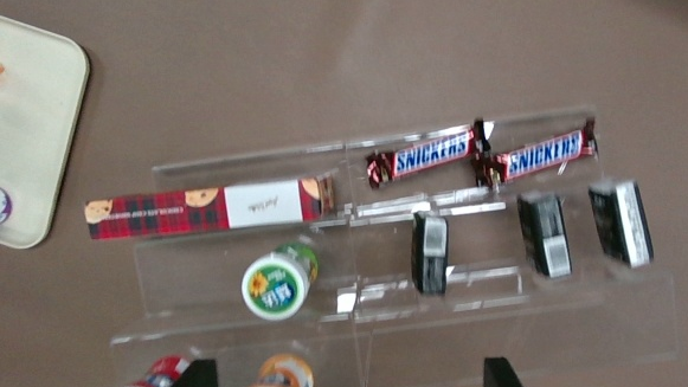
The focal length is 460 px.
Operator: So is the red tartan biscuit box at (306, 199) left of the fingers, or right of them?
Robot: Left.
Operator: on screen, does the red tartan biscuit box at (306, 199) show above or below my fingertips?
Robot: Above.
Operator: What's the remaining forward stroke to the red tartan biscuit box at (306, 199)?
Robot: Approx. 29.5cm.
